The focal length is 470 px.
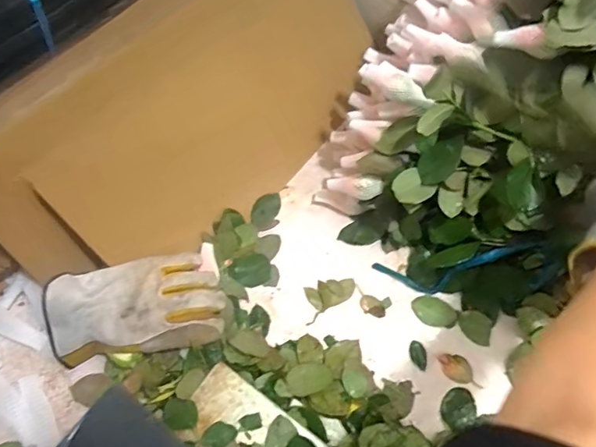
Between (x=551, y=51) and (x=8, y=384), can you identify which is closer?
(x=551, y=51)

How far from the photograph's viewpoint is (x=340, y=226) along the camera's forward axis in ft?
2.16

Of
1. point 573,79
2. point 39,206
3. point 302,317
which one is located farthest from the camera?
point 302,317

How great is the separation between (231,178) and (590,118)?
1.418 ft

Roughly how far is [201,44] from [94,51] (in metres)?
0.20

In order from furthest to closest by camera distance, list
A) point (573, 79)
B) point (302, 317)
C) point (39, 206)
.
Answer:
point (302, 317) > point (39, 206) > point (573, 79)

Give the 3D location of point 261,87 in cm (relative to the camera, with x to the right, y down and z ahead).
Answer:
(-6.1, -22.9, 77.7)

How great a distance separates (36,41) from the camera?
45.0cm

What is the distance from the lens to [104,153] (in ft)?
1.73

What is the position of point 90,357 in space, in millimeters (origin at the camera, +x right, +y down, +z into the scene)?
(-240, 154, 546)

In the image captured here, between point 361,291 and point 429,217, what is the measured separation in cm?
12.7

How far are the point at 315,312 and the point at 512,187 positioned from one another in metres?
0.27

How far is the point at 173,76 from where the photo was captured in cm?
57.6

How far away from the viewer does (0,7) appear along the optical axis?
0.41 m

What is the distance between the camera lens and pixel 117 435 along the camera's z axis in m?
0.33

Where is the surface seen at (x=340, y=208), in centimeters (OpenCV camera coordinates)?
(5.9, -2.2, 66.2)

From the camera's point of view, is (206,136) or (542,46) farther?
(206,136)

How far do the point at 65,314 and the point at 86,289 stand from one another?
0.114ft

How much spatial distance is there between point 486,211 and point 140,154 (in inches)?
16.56

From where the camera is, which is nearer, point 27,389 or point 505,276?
point 27,389

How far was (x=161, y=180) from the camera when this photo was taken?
0.59 m

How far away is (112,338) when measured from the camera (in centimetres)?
52.1

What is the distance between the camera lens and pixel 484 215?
1.880 ft
